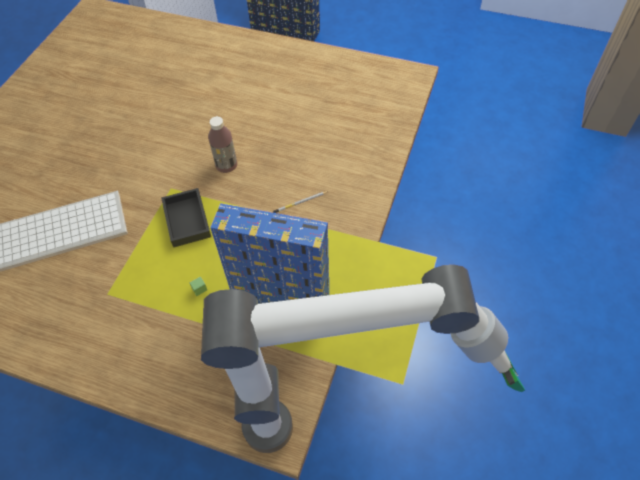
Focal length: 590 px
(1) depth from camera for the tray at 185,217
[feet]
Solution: approx. 4.6 feet
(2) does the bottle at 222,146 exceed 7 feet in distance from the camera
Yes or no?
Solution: no
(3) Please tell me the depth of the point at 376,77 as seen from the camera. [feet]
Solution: approx. 5.4 feet
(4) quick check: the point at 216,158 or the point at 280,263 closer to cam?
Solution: the point at 280,263
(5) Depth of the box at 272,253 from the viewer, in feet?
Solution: approx. 3.4 feet
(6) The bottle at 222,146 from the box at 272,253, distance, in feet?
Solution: approx. 1.5 feet
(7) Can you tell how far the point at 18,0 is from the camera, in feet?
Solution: approx. 9.9 feet
